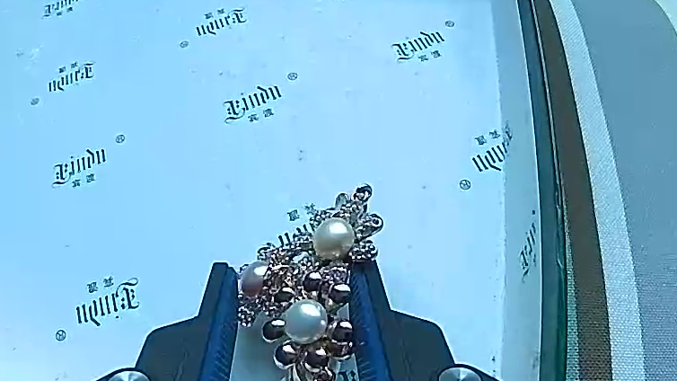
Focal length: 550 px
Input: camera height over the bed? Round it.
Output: 13 centimetres
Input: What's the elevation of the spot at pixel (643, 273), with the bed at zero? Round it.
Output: 0 centimetres
